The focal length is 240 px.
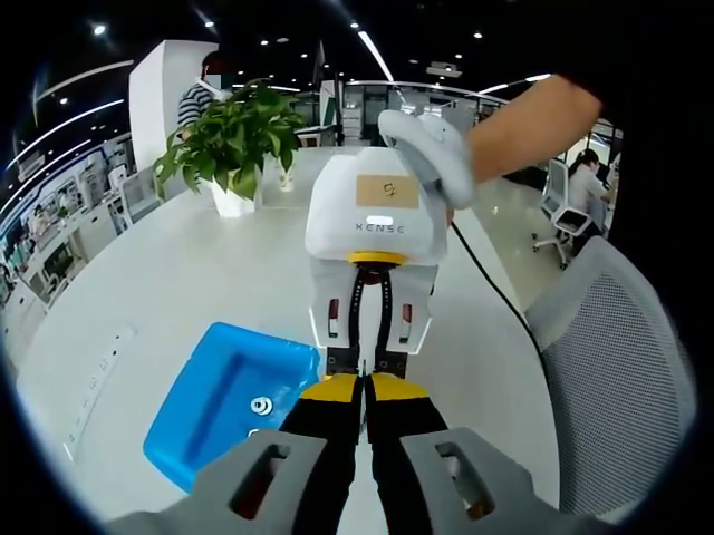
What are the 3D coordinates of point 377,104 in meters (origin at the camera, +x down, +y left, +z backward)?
(-4.083, -0.378, -4.830)

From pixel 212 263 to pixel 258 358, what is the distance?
25.5 cm

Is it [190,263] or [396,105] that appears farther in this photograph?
[396,105]

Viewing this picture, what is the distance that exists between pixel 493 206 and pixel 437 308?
3248 millimetres

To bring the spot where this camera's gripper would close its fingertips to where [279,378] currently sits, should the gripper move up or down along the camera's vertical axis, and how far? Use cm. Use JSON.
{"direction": "down", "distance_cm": 5.5}

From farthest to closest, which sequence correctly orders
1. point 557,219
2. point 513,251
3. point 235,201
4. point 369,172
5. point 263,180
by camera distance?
point 513,251 > point 557,219 > point 263,180 > point 235,201 > point 369,172

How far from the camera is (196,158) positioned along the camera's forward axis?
0.376m

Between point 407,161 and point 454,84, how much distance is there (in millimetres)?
6494

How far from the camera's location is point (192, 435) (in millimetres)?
140

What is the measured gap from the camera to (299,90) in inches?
160.77

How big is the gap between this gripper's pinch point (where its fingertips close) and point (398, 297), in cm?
5.8

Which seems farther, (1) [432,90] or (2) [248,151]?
(1) [432,90]

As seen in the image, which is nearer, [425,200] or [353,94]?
[425,200]

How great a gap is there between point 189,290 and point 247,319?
0.147m

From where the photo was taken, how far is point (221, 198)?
0.514m

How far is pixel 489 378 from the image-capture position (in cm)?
21.1

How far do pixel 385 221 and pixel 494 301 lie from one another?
0.965ft

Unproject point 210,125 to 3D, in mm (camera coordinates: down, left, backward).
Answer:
(-316, 335, -369)

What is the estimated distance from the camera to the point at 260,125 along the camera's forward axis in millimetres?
405

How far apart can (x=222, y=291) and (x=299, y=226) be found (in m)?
0.226

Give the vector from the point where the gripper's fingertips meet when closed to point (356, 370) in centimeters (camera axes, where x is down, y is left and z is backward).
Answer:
(1.3, 0.8, -3.9)

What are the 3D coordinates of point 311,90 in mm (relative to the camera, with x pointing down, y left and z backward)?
(-3962, 1126, -4081)

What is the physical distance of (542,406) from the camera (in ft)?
0.556

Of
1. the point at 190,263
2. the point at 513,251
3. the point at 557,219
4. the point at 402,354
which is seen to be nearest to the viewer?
the point at 402,354

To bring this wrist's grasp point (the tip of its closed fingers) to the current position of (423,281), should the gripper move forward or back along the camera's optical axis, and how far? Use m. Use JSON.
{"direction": "forward", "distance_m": 0.036}

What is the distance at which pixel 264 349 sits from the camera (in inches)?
8.06

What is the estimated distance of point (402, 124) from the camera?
8.9 cm
